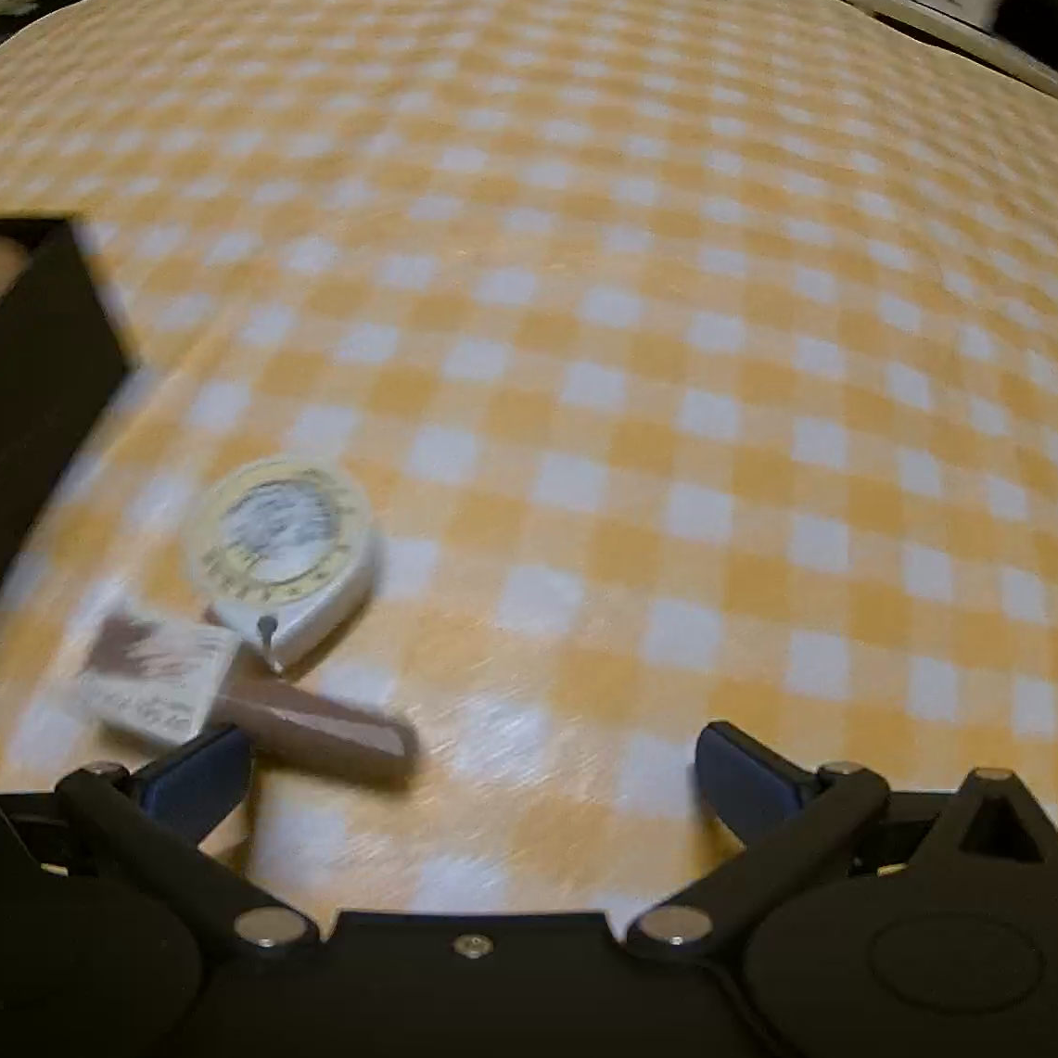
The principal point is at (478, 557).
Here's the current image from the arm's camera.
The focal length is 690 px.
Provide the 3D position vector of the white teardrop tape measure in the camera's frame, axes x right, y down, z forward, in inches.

(-2.0, -0.2, 6.9)

